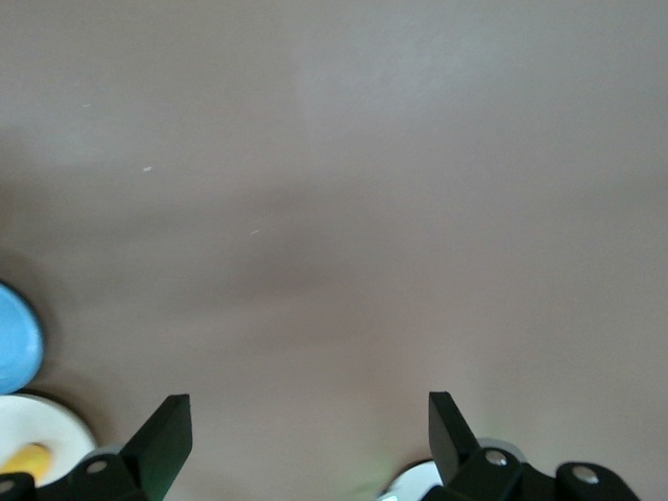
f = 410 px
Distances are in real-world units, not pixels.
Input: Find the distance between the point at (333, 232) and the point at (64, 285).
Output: ~397 millimeters
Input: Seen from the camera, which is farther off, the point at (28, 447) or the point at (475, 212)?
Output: the point at (28, 447)
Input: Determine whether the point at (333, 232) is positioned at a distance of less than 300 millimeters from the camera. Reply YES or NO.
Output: NO
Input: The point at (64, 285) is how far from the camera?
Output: ~578 millimeters
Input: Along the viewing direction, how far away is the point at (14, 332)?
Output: ~587 millimeters
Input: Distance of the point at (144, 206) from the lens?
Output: ~541 millimeters
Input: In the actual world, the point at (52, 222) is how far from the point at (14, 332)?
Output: ~183 millimeters
